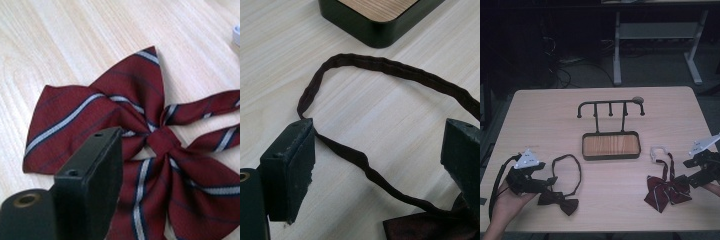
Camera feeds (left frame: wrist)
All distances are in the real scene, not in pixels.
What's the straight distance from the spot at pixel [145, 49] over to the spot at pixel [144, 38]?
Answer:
~1.6 centimetres
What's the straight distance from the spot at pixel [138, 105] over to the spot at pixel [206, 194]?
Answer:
~7.0 centimetres
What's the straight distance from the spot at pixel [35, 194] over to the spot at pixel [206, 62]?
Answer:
~14.5 centimetres
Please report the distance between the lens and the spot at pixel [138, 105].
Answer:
~17.6 centimetres
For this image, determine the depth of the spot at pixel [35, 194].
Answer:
~7.1 centimetres
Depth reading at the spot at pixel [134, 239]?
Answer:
~14.9 centimetres
